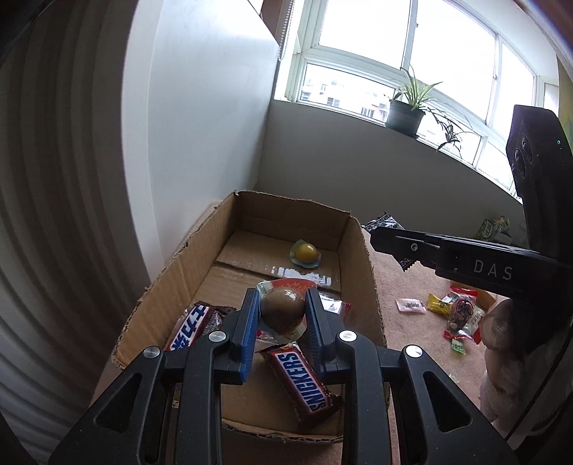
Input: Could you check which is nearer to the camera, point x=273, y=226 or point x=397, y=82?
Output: Point x=273, y=226
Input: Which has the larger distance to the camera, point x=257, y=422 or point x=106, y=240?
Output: Point x=106, y=240
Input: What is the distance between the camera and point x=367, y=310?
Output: 16.9 cm
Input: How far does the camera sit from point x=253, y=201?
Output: 29.3 cm
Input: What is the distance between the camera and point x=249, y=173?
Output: 64.9 cm
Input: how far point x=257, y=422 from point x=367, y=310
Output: 12.8 cm
